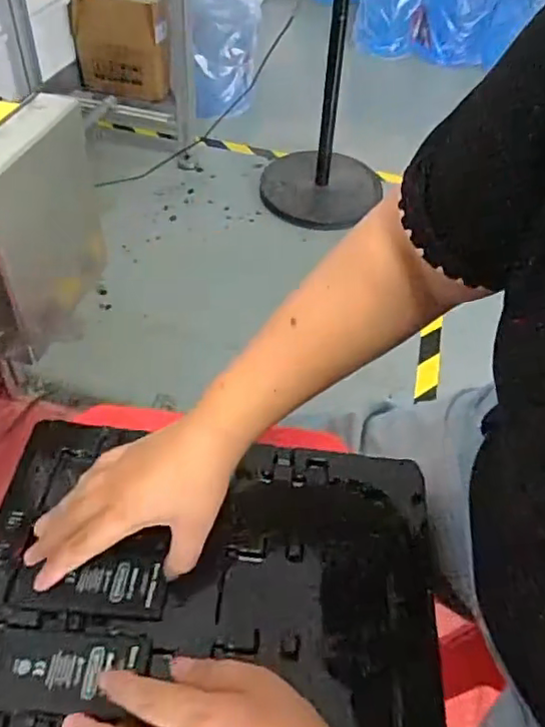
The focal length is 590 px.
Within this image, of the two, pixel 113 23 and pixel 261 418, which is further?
pixel 113 23

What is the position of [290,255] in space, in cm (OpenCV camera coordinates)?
(4.3, -27.6, 145.0)

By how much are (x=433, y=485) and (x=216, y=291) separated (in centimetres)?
88.3

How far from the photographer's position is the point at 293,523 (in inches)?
20.04

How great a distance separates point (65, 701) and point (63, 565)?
0.08 m

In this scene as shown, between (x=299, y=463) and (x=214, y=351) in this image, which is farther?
(x=214, y=351)

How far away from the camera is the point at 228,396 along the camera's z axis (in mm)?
428

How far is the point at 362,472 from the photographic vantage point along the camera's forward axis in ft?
1.76

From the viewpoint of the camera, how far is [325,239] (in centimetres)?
147.9

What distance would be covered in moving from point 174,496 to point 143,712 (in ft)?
0.38

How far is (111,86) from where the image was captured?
1.90 meters

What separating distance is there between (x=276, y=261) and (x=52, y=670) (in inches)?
43.65

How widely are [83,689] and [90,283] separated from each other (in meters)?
1.04

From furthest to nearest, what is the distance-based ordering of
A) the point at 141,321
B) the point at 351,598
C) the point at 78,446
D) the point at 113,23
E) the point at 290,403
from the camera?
the point at 113,23
the point at 141,321
the point at 78,446
the point at 351,598
the point at 290,403

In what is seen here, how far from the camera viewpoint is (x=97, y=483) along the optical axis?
461 mm

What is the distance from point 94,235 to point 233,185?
0.42 meters

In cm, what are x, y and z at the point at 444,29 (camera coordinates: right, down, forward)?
(65.3, -126.1, 202.6)

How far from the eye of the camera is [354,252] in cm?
36.8

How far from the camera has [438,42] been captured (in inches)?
81.59

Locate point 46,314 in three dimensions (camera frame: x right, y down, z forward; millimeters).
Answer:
(-469, -112, 1248)

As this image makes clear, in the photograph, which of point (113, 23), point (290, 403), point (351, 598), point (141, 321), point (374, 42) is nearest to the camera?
point (290, 403)

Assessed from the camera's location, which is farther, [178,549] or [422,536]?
[422,536]

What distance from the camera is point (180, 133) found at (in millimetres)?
1746
